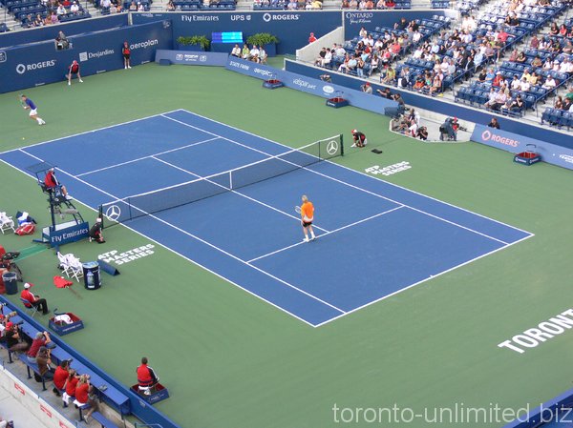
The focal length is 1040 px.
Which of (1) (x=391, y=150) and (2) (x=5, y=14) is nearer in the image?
(1) (x=391, y=150)

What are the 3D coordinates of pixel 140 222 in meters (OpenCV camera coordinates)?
(-5.47, 0.32, 39.00)

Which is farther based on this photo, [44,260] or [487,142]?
[487,142]

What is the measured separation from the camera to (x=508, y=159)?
44469 millimetres

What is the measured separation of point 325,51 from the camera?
56781 millimetres

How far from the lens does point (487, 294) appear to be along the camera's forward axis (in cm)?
3300

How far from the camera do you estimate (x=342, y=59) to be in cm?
5603

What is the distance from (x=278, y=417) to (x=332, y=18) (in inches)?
1466

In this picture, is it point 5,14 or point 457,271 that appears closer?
point 457,271

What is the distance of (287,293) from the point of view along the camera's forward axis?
3344 centimetres

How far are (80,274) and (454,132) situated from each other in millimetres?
19405

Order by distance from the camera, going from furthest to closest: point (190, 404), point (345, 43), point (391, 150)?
point (345, 43), point (391, 150), point (190, 404)

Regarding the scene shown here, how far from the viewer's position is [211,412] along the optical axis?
89.1 feet

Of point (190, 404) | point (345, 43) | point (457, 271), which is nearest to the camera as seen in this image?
point (190, 404)

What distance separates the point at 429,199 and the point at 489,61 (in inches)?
562

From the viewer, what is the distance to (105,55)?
58719 millimetres

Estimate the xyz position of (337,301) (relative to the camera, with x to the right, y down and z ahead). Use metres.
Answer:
(1.61, 2.77, 32.78)

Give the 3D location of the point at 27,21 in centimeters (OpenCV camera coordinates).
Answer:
(-1465, -1090, 5872)

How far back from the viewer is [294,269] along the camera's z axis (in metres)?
35.0

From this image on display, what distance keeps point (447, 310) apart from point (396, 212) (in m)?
7.93

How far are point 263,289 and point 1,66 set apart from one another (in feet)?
90.2

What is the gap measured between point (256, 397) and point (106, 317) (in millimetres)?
6773

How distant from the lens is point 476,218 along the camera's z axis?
3866 centimetres
